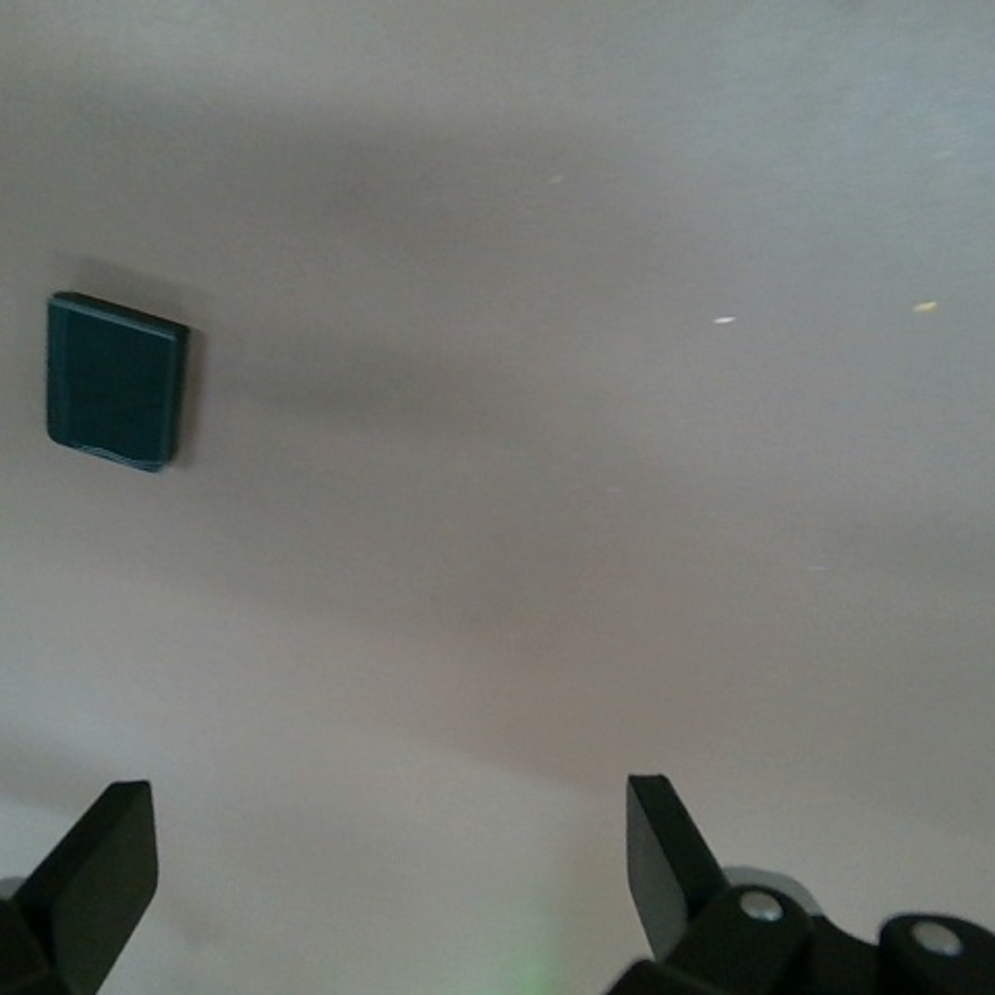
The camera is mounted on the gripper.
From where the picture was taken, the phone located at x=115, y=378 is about 421 mm away.
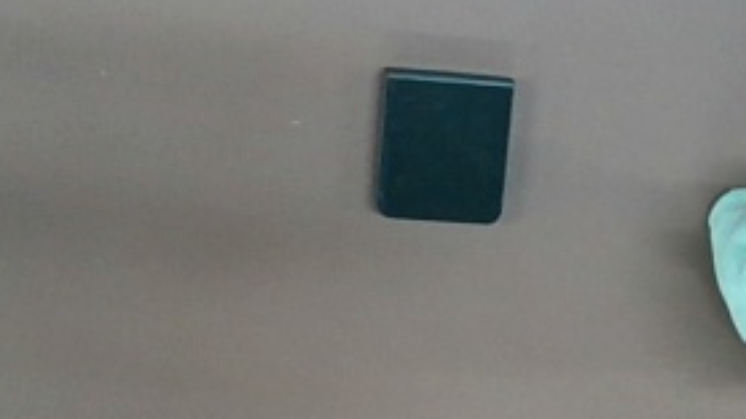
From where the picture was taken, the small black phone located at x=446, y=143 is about 581 mm away.
